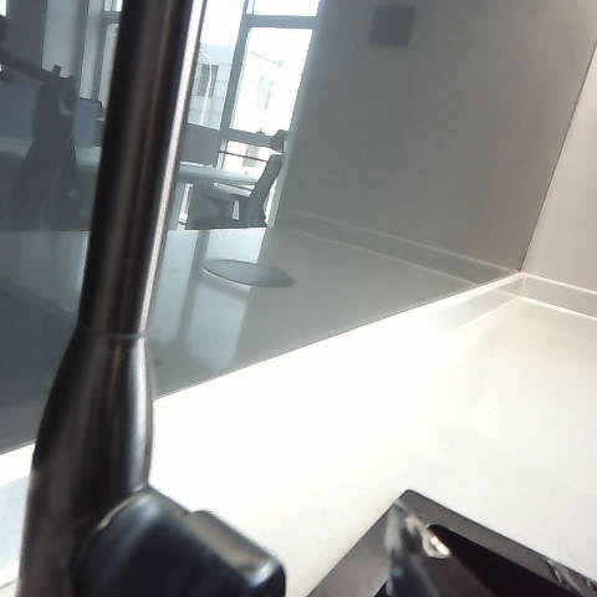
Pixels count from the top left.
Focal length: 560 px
- the dark basin at (508, 566)/the pipe at (116, 310) closer to jaws: The pipe.
